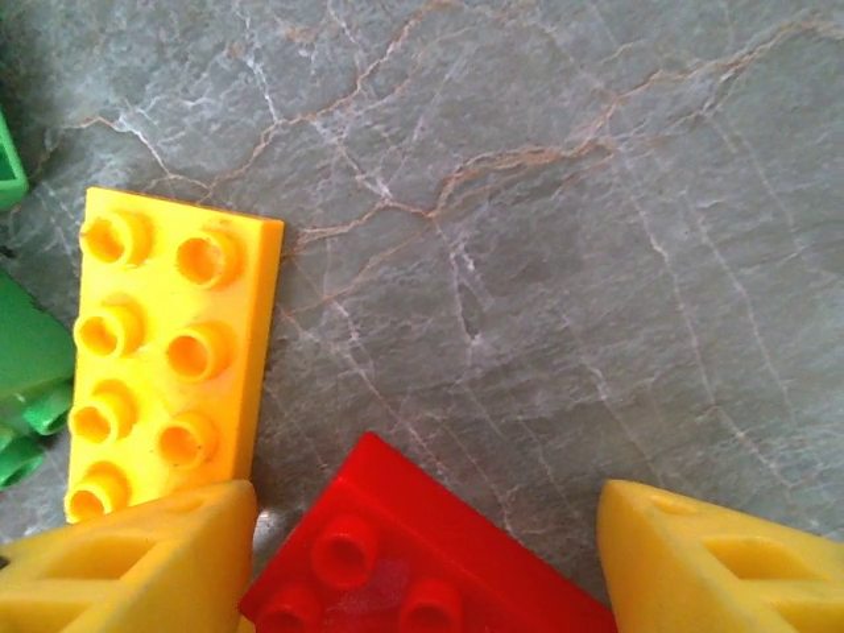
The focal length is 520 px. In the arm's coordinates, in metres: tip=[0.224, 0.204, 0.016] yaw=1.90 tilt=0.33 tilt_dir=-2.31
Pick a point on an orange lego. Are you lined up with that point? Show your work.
Orange lego: pixel (172, 330)
Where the gripper would land: (429, 506)
Gap right in the image ≈ -0.044 m
Gap up in the image ≈ 0.033 m
Image right, in the arm's axes = (cos(yaw), sin(yaw)) = (cos(1.90), sin(1.90)) = (-0.323, 0.946)
Image up, in the arm's axes = (-sin(yaw), cos(yaw)) = (-0.946, -0.323)
Move = gap right · image right + gap up · image up = -0.044 · (-0.323, 0.946) + 0.033 · (-0.946, -0.323) = (-0.017, -0.052) m
Goal = tip + move = (0.224, 0.204) + (-0.017, -0.052) = (0.207, 0.152) m
Distance to move = √((-0.017)² + (-0.052)²) = 0.055 m
Lined up (within 0.02 m)? 0.055 ≥ 0.02, so no
